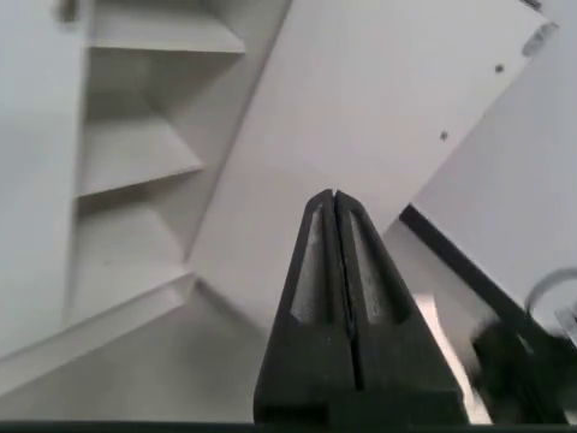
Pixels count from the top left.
between pixel (x=535, y=78) and pixel (x=475, y=165) which is further from camera
Answer: pixel (x=475, y=165)
